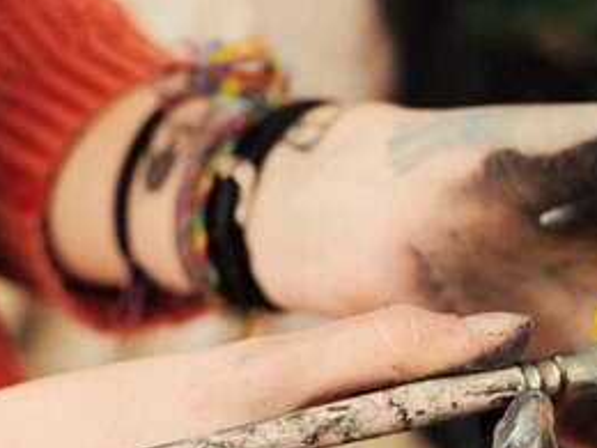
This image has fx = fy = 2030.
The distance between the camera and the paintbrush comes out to 426 millimeters.
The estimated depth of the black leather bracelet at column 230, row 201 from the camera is 552 millimeters.
